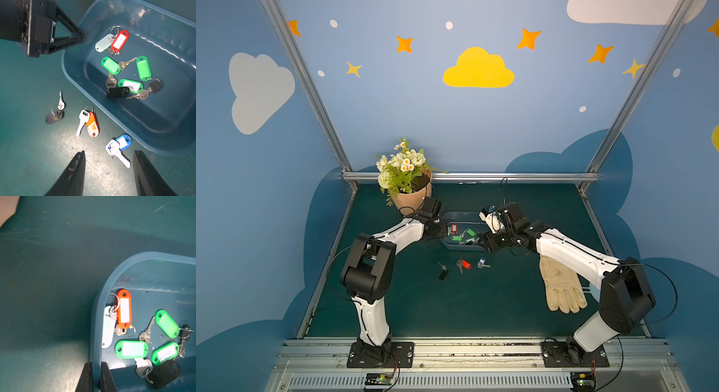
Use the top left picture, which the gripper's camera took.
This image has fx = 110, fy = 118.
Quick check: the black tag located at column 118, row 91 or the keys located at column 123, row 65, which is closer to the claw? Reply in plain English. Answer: The black tag is closer.
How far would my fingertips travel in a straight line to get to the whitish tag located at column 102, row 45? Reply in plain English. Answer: approx 225 mm
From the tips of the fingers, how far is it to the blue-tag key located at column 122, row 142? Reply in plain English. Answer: roughly 129 mm
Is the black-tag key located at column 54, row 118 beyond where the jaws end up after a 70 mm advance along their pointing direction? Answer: yep
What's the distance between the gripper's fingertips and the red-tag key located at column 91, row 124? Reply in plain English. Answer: That's about 146 mm.
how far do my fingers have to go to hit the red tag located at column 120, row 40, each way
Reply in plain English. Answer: Move 24 mm to the right, 81 mm up and 208 mm forward.
